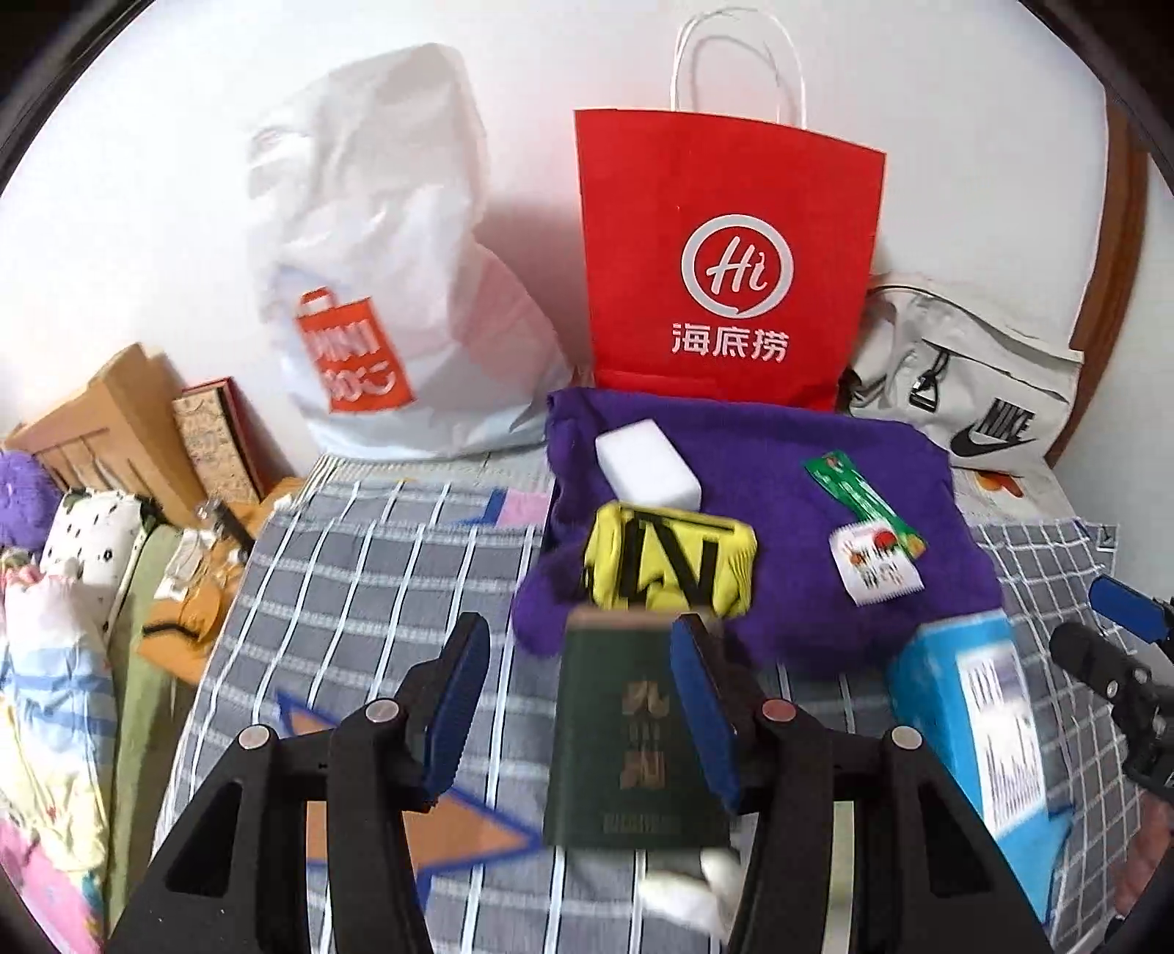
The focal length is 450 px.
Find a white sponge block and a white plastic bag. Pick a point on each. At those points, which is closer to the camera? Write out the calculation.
White sponge block: at (646, 472), depth ≈ 31.4 cm
White plastic bag: at (413, 346), depth ≈ 26.3 cm
Comparison: 26.3 < 31.4
Closer: white plastic bag
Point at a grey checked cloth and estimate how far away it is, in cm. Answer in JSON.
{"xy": [356, 584], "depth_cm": 30.0}
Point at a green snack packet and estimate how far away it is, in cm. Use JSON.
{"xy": [837, 475], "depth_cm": 34.3}
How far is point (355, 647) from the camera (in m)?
0.267
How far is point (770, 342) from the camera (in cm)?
32.2
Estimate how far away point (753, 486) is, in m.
0.343
